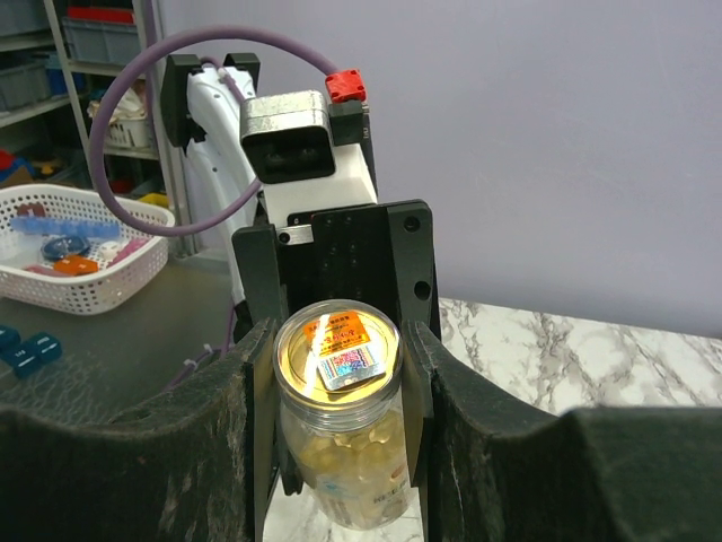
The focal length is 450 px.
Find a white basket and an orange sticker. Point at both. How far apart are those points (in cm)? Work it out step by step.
White basket: pixel (98, 293), depth ≈ 64.0 cm
Orange sticker: pixel (344, 332), depth ≈ 13.8 cm
Difference across the image ≈ 37.9 cm
Depth difference = 64.0 - 13.8 = 50.2 cm
Distance = sqrt(difference across the image^2 + depth difference^2) = sqrt(37.9^2 + 50.2^2) = 62.9 cm
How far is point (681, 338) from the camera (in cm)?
72.7
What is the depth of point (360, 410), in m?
0.12
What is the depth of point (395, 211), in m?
0.22
